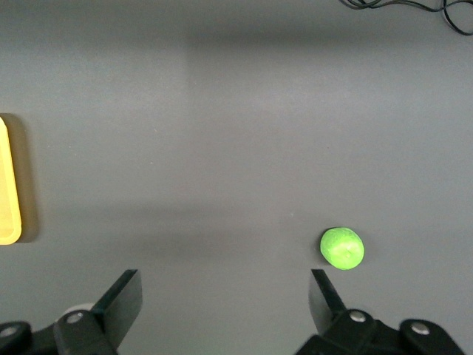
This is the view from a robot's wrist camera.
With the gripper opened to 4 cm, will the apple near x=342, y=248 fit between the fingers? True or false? false
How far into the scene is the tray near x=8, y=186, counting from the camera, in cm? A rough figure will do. 55 cm
